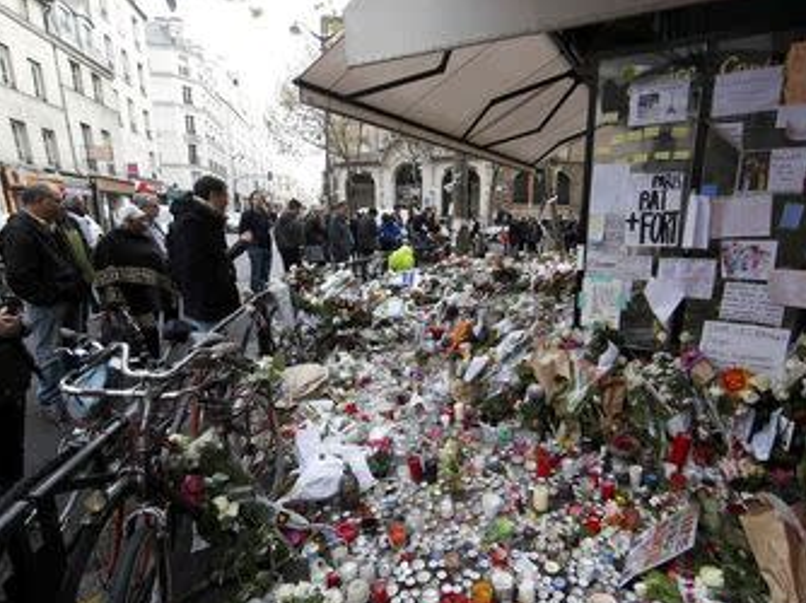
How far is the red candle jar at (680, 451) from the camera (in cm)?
285.7
